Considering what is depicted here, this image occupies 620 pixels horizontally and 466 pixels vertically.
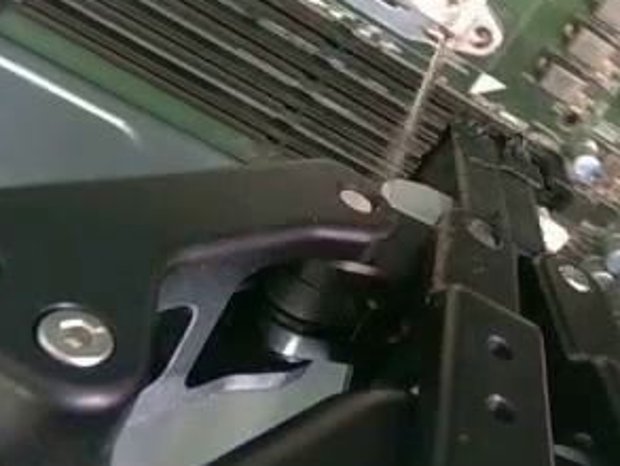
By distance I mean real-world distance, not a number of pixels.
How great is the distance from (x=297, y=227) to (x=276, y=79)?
11.4 cm

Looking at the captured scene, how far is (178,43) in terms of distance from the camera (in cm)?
20.6

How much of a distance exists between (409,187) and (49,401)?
76mm

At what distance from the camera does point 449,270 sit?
0.107m

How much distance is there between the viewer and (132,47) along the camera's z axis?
0.208 meters

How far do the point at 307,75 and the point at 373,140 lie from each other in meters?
0.024

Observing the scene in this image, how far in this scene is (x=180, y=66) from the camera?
0.688 feet

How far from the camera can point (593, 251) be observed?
22.7cm

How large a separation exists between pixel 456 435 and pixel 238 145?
15.6 centimetres

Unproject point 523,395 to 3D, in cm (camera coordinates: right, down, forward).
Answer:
(2.2, 1.7, 8.4)

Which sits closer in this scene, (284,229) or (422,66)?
(284,229)

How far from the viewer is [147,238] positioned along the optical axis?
3.44 inches

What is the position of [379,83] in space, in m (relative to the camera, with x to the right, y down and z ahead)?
(0.017, -0.037, 0.206)

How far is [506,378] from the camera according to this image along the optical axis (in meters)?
0.086

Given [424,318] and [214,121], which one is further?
[214,121]

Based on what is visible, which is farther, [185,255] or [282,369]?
[282,369]

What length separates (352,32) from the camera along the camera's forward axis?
7.86 inches

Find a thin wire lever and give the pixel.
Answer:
[432, 70]
